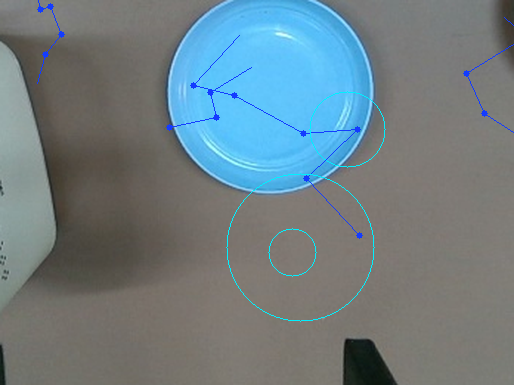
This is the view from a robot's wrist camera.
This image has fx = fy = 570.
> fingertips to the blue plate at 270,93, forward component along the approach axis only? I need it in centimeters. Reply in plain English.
41.7 cm more.
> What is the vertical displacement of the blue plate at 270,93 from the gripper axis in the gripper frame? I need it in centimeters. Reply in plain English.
Should be 6.8 cm up.
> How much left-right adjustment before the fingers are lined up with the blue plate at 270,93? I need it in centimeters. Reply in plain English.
6.6 cm right, roughly.
